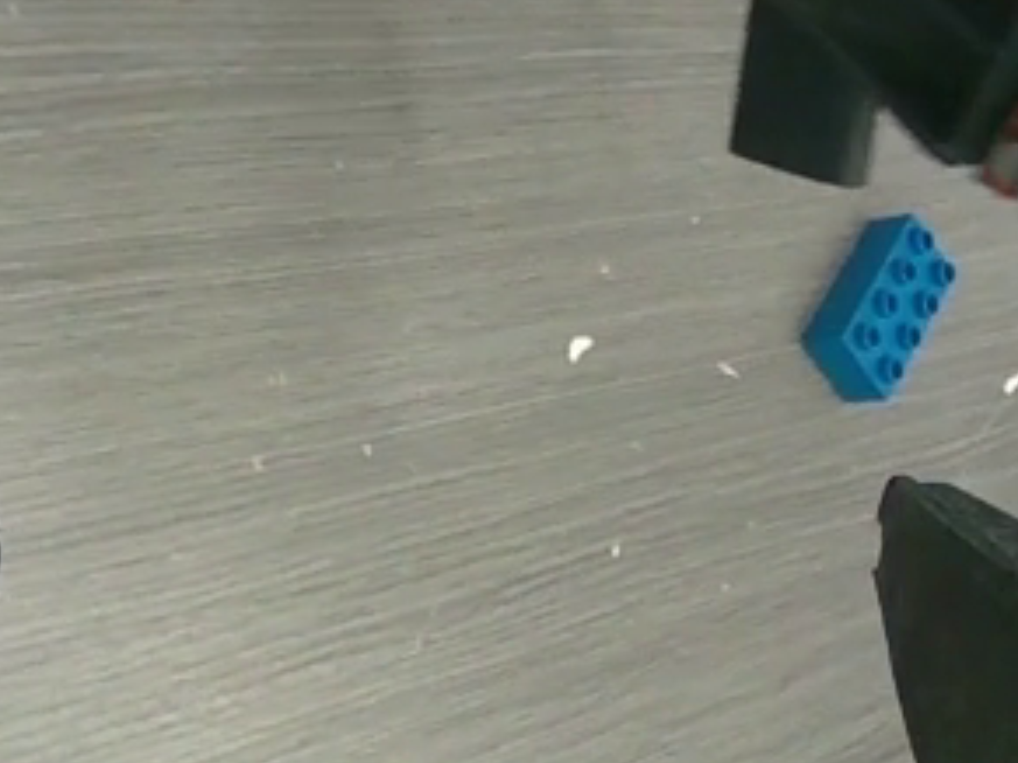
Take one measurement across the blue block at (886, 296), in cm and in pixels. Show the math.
Actual size ~ 6.9 cm
Opposite edges: (836, 390), (926, 224)
Size in pixels = sqrt((926 - 836)**2 + (390 - 224)**2) = 189 px
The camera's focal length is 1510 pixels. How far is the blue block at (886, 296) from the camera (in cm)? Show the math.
Distance = focal length * actual size / size in pixels = 1510 * 6.9 / 189 = 55.1 cm
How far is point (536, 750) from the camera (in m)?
0.439
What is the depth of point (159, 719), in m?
0.371
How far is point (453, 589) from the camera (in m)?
0.427
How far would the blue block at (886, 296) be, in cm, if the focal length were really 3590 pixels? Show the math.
Distance = focal length * actual size / size in pixels = 3590 * 6.9 / 189 = 131.1 cm
